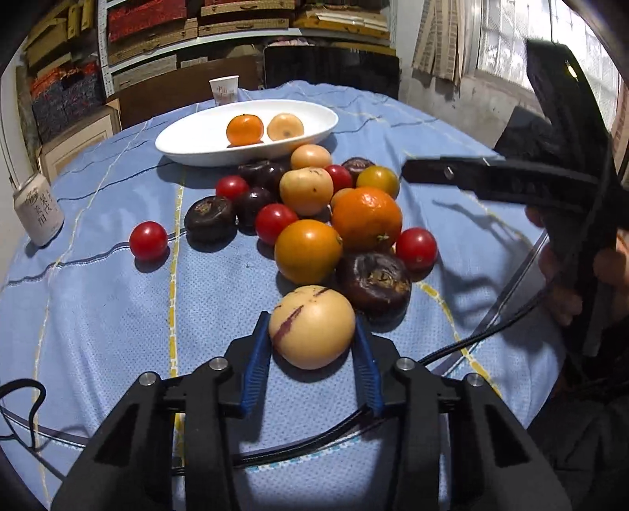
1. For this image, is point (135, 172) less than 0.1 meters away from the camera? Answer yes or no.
No
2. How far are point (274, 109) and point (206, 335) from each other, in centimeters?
39.2 centimeters or so.
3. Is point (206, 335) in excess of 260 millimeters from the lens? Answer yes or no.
No
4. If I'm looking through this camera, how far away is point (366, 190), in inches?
About 5.7 inches from the camera.
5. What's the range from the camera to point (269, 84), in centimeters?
110.4 centimeters from the camera.
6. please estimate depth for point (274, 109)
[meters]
Its depth is about 0.365 meters.
